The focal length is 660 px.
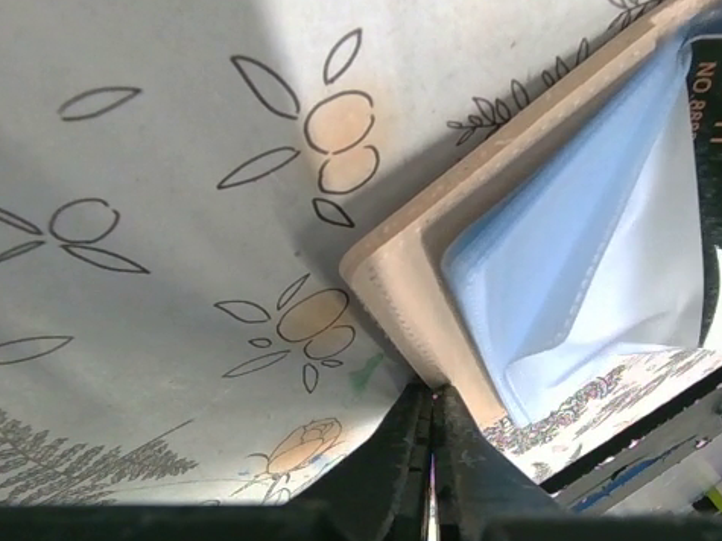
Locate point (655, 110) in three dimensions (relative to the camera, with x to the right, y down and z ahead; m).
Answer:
(0.048, -0.026, 0.102)

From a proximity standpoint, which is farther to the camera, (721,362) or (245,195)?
(721,362)

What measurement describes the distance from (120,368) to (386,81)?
0.054 m

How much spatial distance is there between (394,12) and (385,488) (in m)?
0.057

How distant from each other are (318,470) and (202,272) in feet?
0.257

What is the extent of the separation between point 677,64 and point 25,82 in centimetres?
8.8

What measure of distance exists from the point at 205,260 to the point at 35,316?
0.021 m

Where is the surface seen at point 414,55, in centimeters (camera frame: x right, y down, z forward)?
(0.7, -2.6, 8.1)

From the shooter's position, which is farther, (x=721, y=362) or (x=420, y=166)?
(x=721, y=362)

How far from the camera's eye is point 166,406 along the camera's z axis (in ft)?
0.354

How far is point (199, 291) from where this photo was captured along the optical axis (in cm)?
9.2

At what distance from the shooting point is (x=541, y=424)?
21.2cm

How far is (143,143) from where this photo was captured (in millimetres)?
73

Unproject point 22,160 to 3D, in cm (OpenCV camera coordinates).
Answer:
(-3.3, -1.1, 6.9)

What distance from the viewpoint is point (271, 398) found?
12.1 centimetres

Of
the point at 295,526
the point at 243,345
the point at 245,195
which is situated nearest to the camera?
the point at 295,526

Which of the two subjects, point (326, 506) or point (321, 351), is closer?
point (326, 506)

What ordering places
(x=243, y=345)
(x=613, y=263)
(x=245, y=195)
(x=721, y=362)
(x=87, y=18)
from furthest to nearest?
(x=721, y=362) > (x=613, y=263) > (x=243, y=345) > (x=245, y=195) > (x=87, y=18)

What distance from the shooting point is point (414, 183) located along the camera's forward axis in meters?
0.097

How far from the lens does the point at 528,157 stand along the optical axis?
0.324ft

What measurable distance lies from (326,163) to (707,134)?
2.75 inches

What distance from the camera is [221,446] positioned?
0.409ft

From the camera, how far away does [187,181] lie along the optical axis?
79 millimetres
